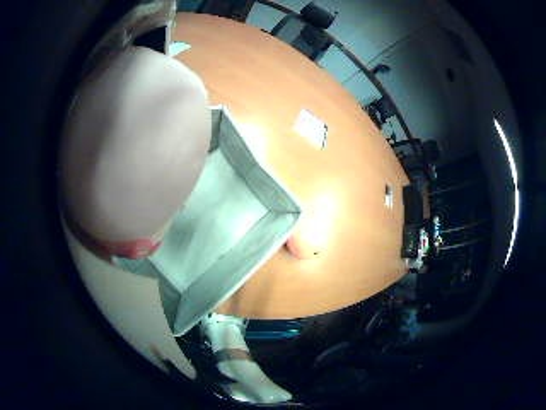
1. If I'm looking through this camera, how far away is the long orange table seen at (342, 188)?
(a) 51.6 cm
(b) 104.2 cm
a
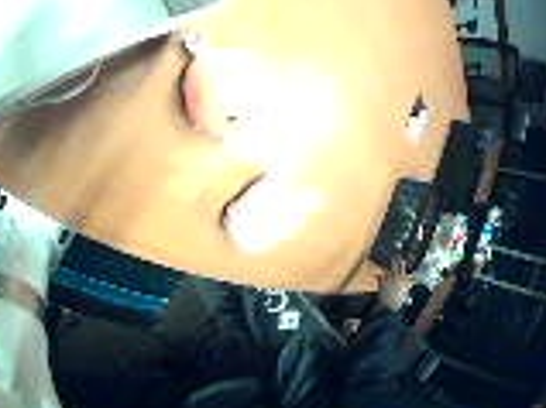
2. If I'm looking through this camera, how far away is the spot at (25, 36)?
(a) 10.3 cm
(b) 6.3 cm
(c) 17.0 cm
c
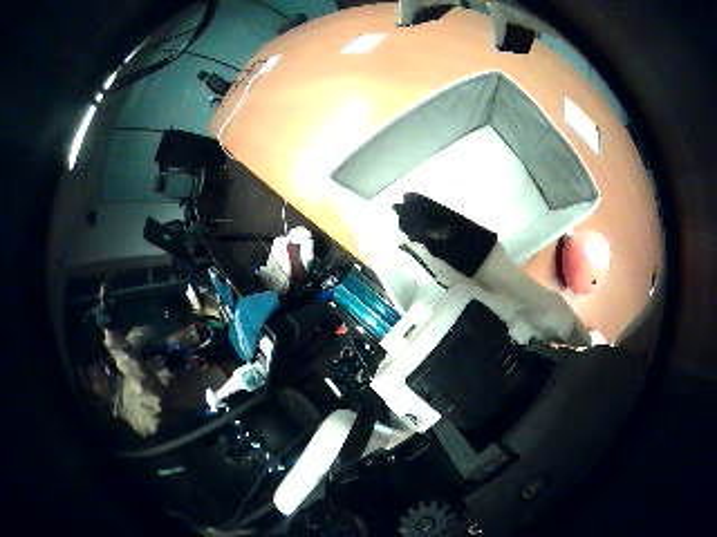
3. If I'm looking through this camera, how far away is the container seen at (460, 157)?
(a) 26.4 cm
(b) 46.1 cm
a
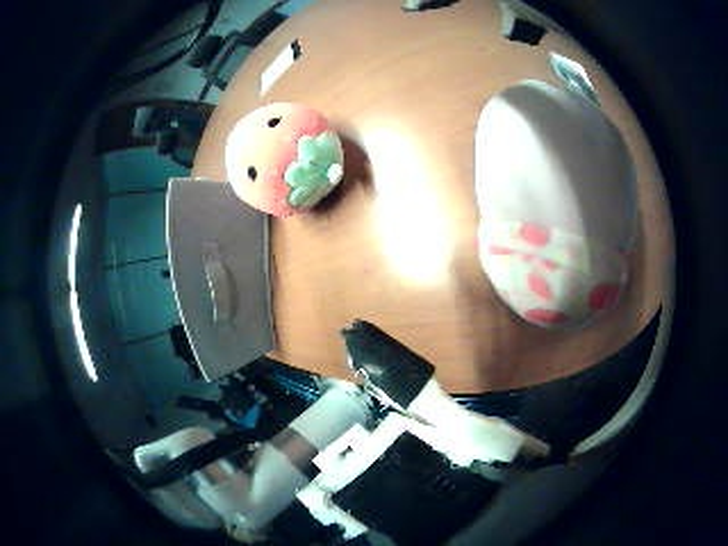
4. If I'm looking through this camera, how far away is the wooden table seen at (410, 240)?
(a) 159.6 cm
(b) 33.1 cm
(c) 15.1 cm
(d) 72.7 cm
c
